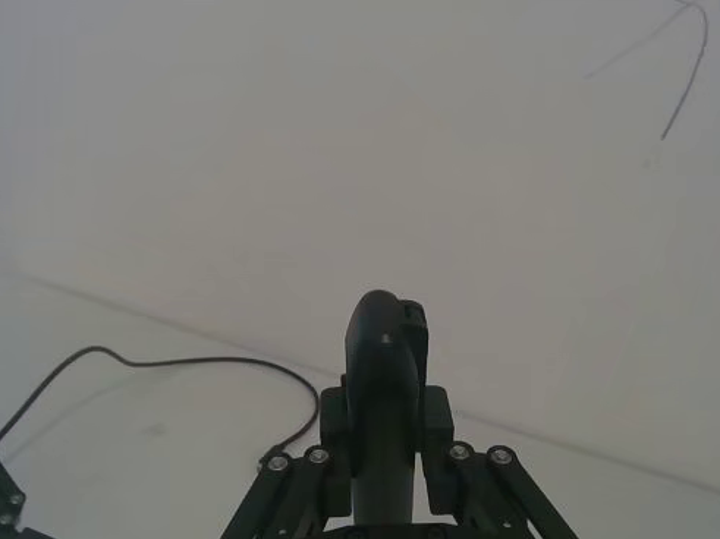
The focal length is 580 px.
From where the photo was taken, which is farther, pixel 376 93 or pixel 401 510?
pixel 376 93

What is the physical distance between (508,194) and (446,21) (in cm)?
16.5

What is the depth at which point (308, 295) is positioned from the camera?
636mm

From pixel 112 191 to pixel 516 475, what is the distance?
63.7cm

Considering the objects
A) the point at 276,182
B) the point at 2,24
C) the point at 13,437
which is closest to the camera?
the point at 13,437

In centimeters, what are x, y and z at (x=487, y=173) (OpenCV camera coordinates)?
(12.0, -9.0, 54.5)

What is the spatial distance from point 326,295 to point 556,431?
0.282m

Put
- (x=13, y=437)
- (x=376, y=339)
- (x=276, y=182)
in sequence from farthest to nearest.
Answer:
(x=276, y=182) > (x=13, y=437) > (x=376, y=339)

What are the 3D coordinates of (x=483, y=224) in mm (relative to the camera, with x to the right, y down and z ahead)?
(119, -43, 560)

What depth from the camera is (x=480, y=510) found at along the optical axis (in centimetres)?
13.5

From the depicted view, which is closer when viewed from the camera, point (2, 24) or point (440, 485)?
point (440, 485)

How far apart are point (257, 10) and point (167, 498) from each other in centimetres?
45.2

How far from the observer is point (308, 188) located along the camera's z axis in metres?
0.600

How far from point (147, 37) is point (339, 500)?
23.22 inches

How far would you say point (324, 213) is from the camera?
1.979 feet

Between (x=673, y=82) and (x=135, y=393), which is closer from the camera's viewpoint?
(x=673, y=82)

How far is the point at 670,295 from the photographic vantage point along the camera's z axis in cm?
52.9

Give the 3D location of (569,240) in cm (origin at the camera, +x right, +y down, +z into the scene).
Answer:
(19.7, -2.7, 54.2)

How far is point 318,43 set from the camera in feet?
1.833

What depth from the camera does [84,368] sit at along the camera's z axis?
0.578m

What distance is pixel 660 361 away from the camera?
1.795 ft

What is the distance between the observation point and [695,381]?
54.2cm

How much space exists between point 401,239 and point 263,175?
160 millimetres
